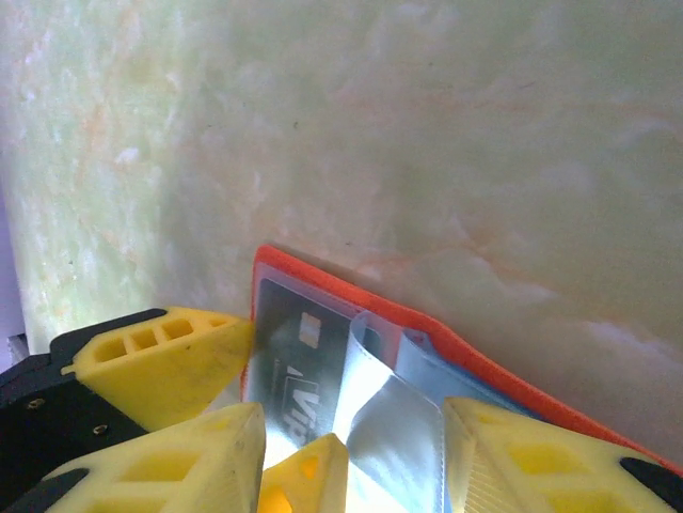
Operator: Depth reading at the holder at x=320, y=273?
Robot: Approximately 142 millimeters.
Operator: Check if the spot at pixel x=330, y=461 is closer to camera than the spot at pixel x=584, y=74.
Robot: no
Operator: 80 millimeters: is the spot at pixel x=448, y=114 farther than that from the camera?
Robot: yes
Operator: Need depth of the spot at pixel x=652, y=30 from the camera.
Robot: Approximately 76 millimeters.
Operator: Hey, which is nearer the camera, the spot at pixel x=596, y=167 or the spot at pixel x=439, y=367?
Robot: The spot at pixel x=596, y=167 sits closer.
